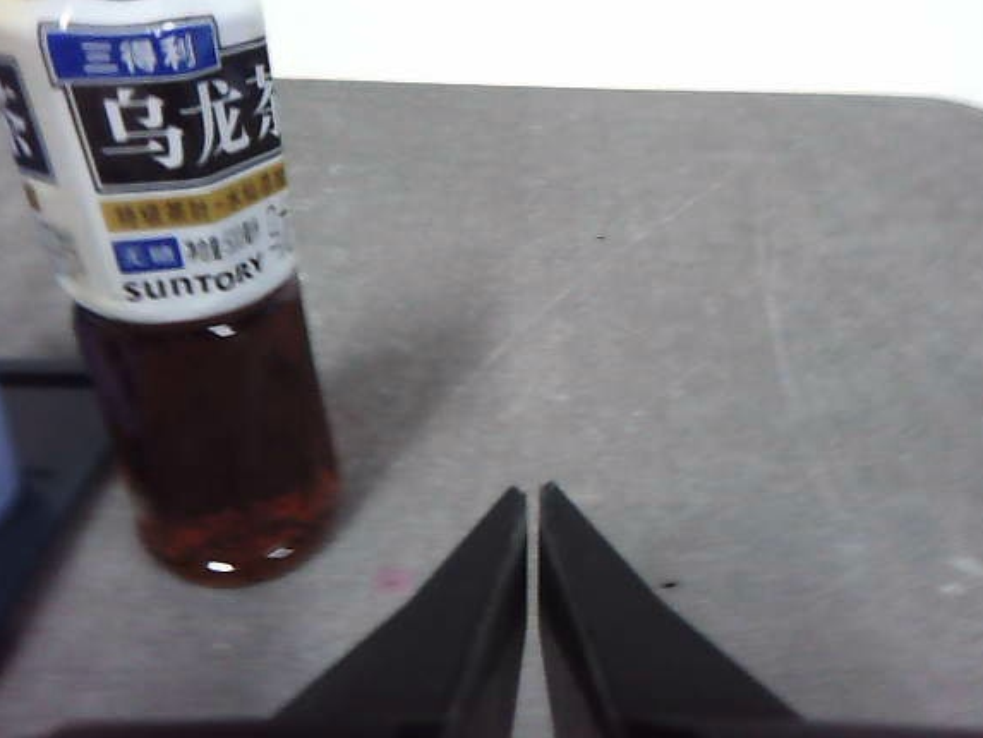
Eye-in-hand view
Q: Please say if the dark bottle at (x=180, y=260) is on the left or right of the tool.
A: left
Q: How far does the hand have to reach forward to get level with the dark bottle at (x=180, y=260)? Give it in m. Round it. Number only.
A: 0.07
